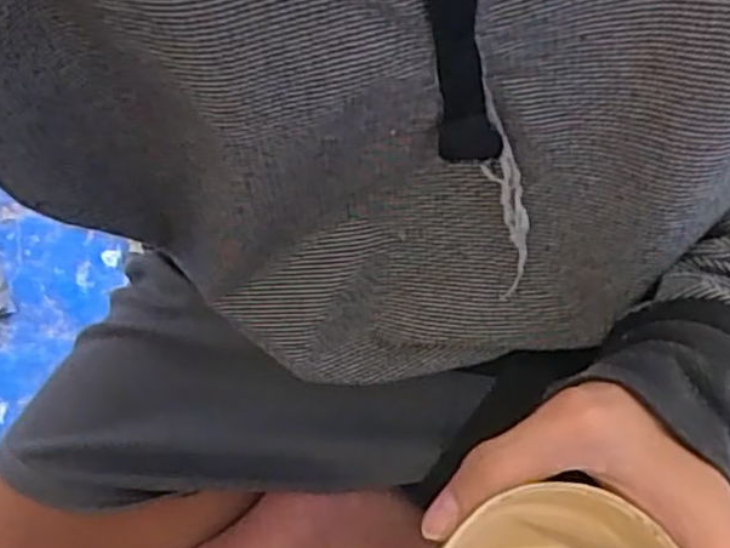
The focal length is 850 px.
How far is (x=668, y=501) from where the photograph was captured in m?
0.26

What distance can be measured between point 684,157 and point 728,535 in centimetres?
13.0

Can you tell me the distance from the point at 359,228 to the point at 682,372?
0.522 feet

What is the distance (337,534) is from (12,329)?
3.168ft

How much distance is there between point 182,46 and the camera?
0.934 feet

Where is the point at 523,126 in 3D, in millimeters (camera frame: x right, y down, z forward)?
(61, -56, 329)

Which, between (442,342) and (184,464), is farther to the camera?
(184,464)

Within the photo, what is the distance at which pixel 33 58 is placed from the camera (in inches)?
12.32

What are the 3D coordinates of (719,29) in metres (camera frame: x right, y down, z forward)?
(0.110, -0.075, 0.267)

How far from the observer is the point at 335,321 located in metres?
0.41

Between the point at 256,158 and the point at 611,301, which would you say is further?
the point at 611,301

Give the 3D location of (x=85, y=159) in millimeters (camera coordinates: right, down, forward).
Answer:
(-113, -46, 352)

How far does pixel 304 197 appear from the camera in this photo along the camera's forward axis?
360 millimetres

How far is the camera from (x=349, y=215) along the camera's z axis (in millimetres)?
383

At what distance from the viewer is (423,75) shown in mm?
309

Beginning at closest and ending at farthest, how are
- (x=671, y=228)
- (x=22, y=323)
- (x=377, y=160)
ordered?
(x=671, y=228) < (x=377, y=160) < (x=22, y=323)

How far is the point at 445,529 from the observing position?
258 millimetres

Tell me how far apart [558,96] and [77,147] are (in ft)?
0.61

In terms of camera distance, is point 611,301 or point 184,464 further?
point 184,464

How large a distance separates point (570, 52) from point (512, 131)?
41 mm

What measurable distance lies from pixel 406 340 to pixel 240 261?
0.09 meters

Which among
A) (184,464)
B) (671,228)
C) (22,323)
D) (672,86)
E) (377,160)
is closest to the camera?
(672,86)

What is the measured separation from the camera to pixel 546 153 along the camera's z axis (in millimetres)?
335
